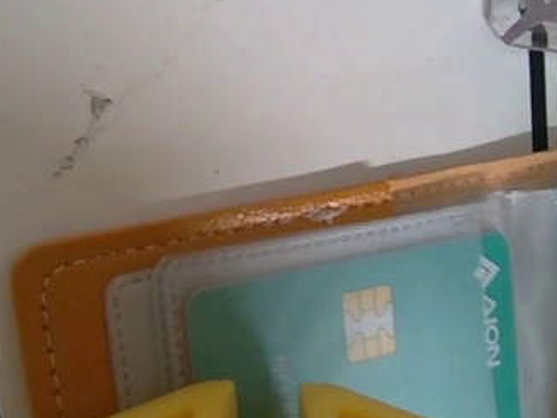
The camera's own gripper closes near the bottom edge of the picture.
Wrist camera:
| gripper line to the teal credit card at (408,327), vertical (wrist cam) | up 0.5 centimetres |
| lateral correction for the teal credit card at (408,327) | right |
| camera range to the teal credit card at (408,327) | 10.3 centimetres |
